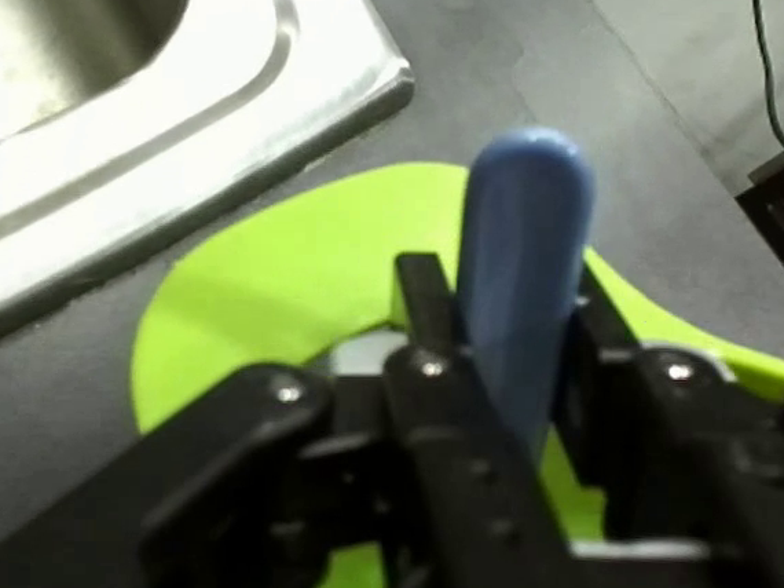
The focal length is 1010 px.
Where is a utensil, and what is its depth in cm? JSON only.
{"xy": [526, 229], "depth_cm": 14.4}
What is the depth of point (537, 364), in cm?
15.2
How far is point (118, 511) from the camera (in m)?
0.098
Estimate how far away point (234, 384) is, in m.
0.121
